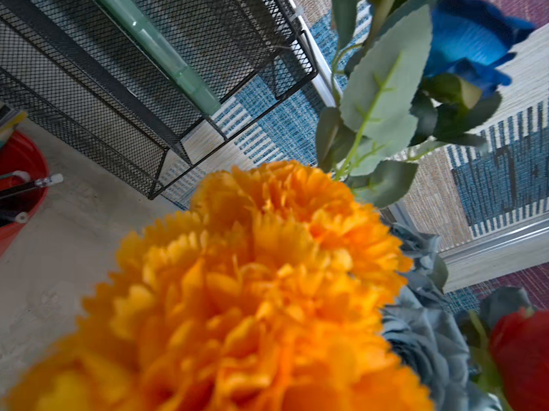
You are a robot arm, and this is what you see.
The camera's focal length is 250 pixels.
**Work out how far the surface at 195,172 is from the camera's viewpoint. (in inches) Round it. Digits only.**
20

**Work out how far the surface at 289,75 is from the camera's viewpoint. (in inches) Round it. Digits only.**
15

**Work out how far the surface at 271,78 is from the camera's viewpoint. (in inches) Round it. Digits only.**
15

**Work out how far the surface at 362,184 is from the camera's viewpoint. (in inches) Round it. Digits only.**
7

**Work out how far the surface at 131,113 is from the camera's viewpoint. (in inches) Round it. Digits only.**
15

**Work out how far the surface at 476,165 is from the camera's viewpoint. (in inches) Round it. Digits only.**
24

